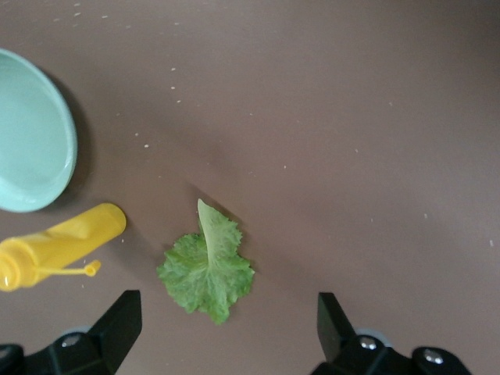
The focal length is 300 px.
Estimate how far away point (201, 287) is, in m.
0.384
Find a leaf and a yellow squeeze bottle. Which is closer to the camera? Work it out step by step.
Leaf: pixel (204, 273), depth ~ 37.4 cm
Yellow squeeze bottle: pixel (39, 255), depth ~ 25.6 cm
Depths: 25.6 < 37.4
Closer: yellow squeeze bottle
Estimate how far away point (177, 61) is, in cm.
33.1
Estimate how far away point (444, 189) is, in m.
0.312
